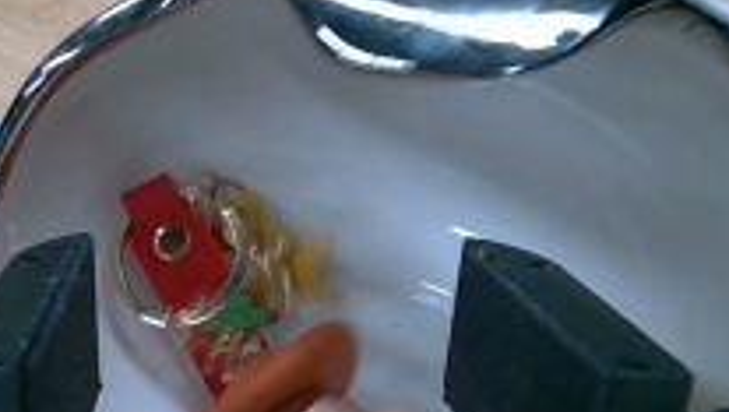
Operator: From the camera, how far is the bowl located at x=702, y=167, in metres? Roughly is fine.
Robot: The depth is 0.12 metres.
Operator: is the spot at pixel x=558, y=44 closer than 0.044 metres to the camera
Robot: no
